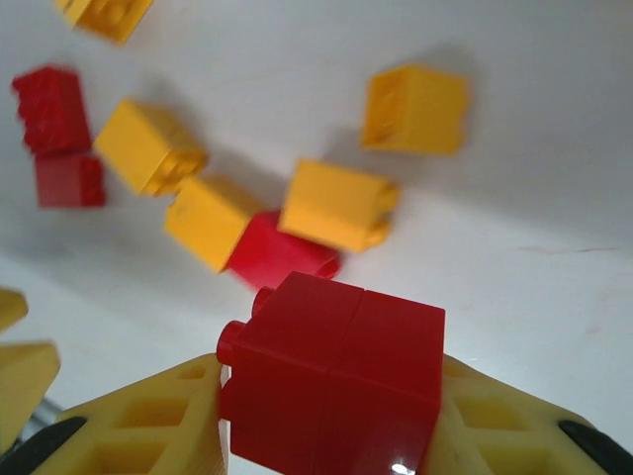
gripper opening for the yellow brick seen at column 337, row 207: 43 mm
gripper opening for the yellow lego seen at column 416, row 103: 41 mm
the yellow brick seen at column 337, row 207 distance from lens: 160 mm
